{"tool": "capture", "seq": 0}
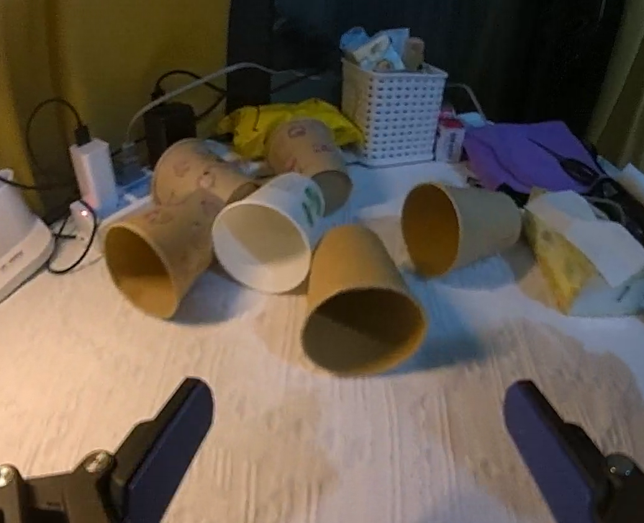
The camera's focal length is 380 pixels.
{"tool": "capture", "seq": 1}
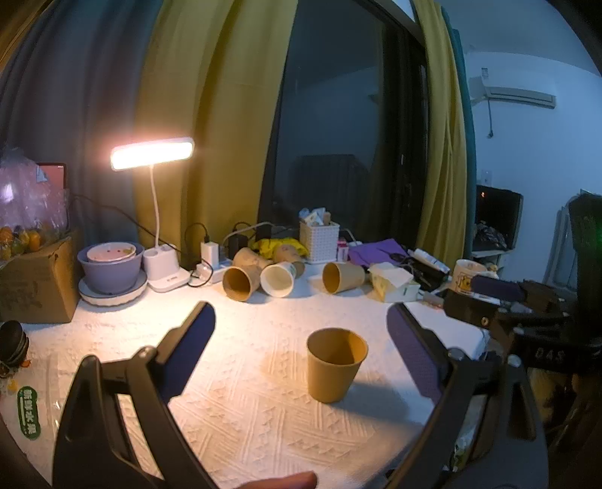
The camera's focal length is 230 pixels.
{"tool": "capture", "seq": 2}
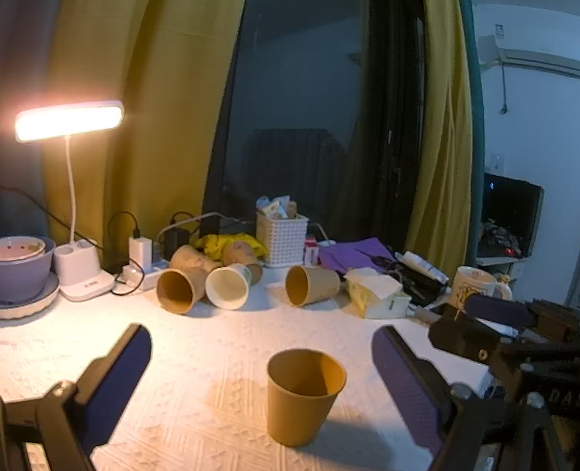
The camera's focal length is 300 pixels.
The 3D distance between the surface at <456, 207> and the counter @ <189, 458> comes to 50 in.
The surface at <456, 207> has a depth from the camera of 45 in.
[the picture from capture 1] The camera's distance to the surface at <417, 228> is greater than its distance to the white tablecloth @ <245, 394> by 36 in.
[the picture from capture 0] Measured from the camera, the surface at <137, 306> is 10 in away.
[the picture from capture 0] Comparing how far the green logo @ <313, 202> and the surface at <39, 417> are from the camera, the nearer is the surface at <39, 417>.
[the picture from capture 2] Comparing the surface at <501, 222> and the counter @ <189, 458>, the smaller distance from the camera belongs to the counter @ <189, 458>.
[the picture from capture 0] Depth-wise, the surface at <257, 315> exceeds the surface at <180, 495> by 4 in.
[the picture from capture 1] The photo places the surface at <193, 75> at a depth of 15 in.
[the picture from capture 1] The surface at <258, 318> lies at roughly 16 in from the camera.
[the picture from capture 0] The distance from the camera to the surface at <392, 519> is 6 in.
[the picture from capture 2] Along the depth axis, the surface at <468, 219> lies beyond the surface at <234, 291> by 25 in.
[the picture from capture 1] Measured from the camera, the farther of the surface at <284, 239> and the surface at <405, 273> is the surface at <284, 239>.
